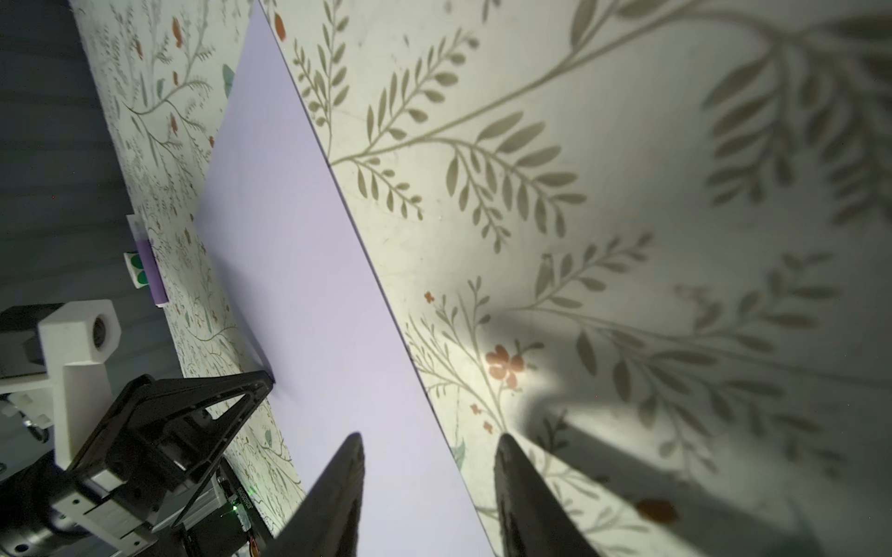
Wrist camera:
Getting the fingertips onto the purple paper at pixel column 292, row 269 requires moving 75mm to the left, 16mm up and 85mm forward.
